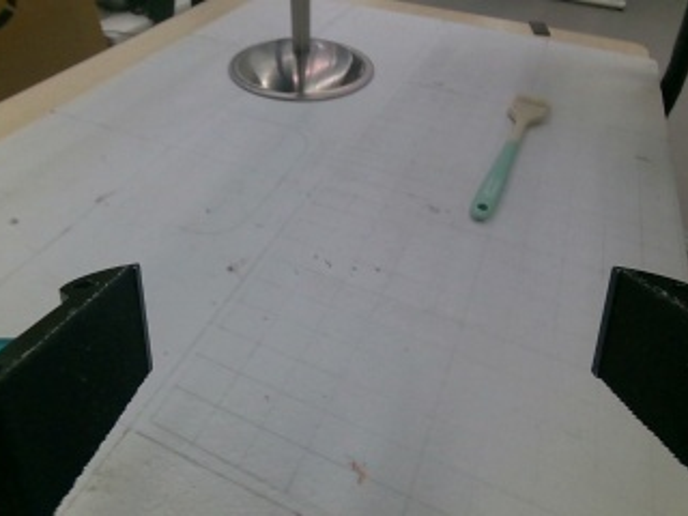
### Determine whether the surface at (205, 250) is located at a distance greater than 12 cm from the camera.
Yes

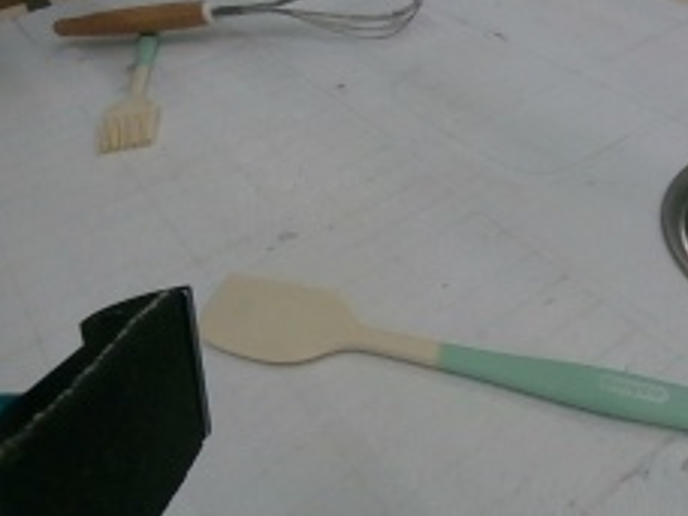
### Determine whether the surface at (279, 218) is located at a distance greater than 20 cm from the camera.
Yes

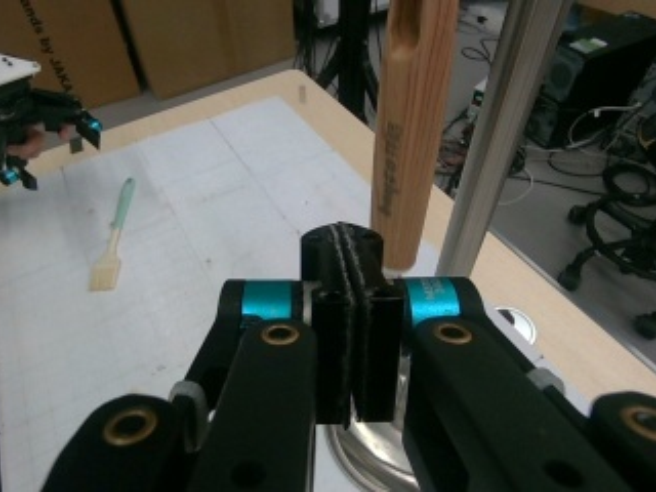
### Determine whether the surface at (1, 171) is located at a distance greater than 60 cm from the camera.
No

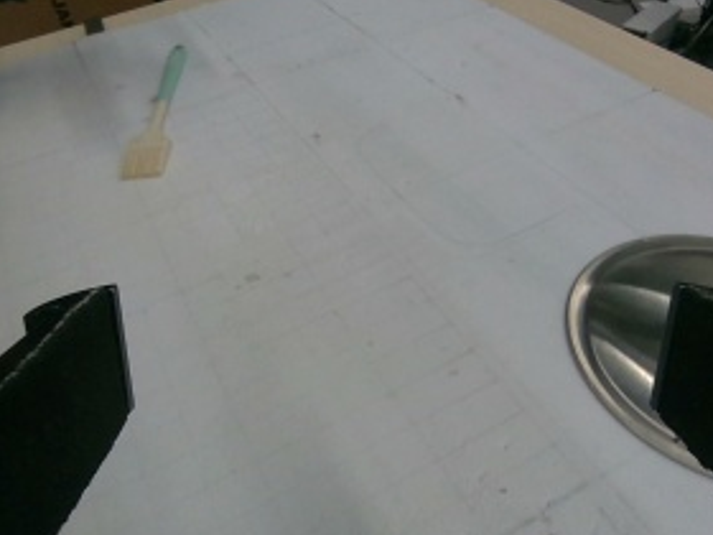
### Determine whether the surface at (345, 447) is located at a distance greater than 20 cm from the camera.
Yes

